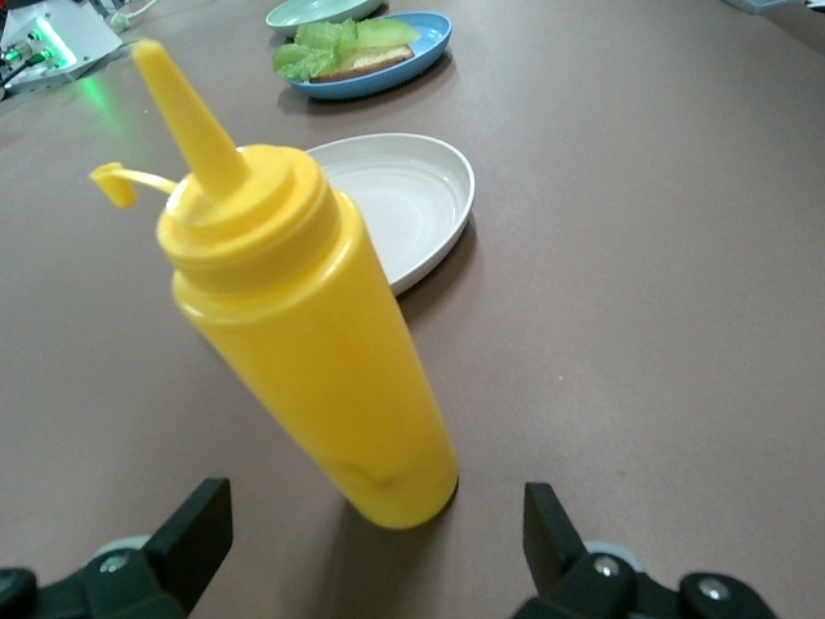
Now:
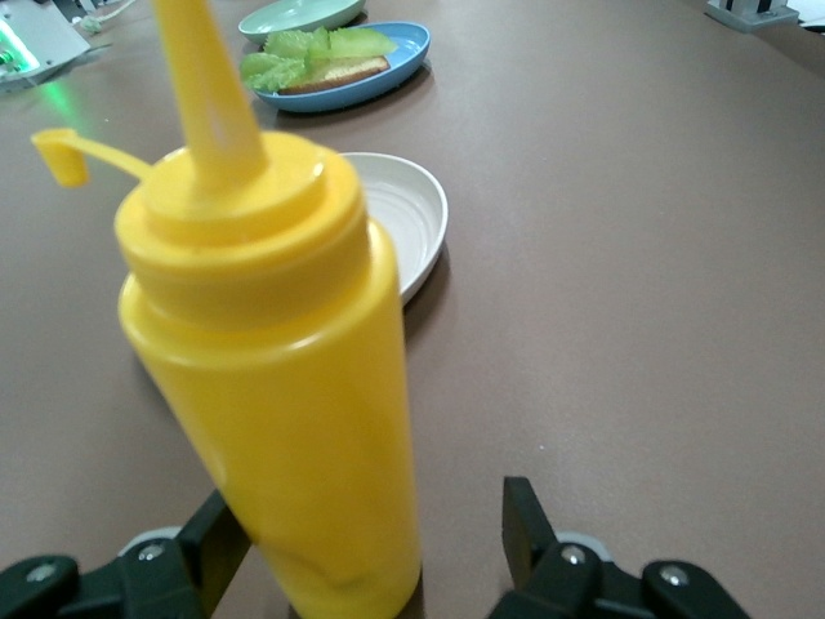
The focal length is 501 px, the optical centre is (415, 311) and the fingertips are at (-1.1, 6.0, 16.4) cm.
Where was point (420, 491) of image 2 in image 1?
[457, 415]
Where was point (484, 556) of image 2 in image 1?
[513, 463]
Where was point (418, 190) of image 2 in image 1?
[446, 166]
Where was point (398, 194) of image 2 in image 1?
[428, 170]
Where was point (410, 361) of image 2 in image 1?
[442, 312]
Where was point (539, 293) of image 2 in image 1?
[557, 253]
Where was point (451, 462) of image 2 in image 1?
[483, 390]
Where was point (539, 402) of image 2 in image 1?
[558, 343]
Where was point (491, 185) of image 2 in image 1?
[513, 160]
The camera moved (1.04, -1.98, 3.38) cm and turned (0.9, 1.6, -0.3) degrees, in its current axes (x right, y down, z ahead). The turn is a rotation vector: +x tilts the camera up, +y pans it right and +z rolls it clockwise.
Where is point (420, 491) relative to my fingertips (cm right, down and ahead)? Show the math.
Match in image 1: (457, 415)
Lens distortion: small
Without the rotation = (457, 415) rotated by (-0.9, -1.6, 0.3) degrees = (442, 423)
Disparity in y = 423 − 491 = -68 px
Pixels from centre = 423 − 311 = 112 px
Depth = (focal length × move down − pixels from centre × move ahead) ÷ disparity = (501 × (-1.98) − 112 × 3.38) ÷ (-68) = (-991.98 − 378.56) ÷ (-68) = -1370.54 ÷ (-68) = 20.2 cm
Right of the camera = (x − centre x) × depth ÷ focal length = (420 − 415) × 20.2 ÷ 501 = 0.2 cm
Down from the camera = (y − centre y) × depth ÷ focal length = (491 − 311) × 20.2 ÷ 501 = 7.3 cm
Offset = (right, down, depth) − fingertips = (0.2, 7.3, 20.2) − (-1.1, 6.0, 16.4) = (1.3, 1.3, 3.8) cm
Would closing now pinch that exact spot? no
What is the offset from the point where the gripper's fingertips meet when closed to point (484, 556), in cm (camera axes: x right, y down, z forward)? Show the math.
Match in image 1: (513, 463)
Lens distortion: small
Without the rotation = (513, 463) rotated by (-0.9, -1.6, 0.3) degrees = (498, 471)
Disparity in y = 471 − 556 = -85 px
Pixels from centre = 471 − 311 = 160 px
Depth = (focal length × move down − pixels from centre × move ahead) ÷ disparity = (501 × (-1.98) − 160 × 3.38) ÷ (-85) = (-991.98 − 540.8) ÷ (-85) = -1532.78 ÷ (-85) = 18.0 cm
Right of the camera = (x − centre x) × depth ÷ focal length = (484 − 415) × 18.0 ÷ 501 = 2.5 cm
Down from the camera = (y − centre y) × depth ÷ focal length = (556 − 311) × 18.0 ÷ 501 = 8.8 cm
Offset = (right, down, depth) − fingertips = (2.5, 8.8, 18.0) − (-1.1, 6.0, 16.4) = (3.6, 2.8, 1.6) cm
Would closing now pinch that exact spot? no
